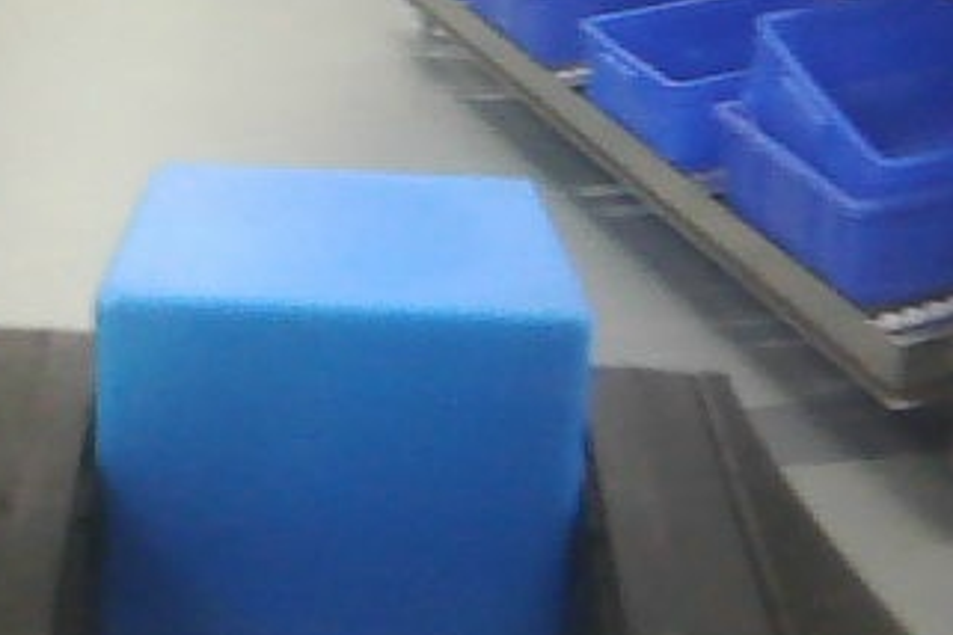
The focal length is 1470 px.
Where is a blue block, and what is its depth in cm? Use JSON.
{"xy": [342, 360], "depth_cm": 9.7}
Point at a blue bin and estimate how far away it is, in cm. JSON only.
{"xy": [666, 63], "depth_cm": 243.5}
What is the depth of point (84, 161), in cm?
259.8
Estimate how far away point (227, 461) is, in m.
0.100
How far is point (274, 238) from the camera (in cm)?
10.4
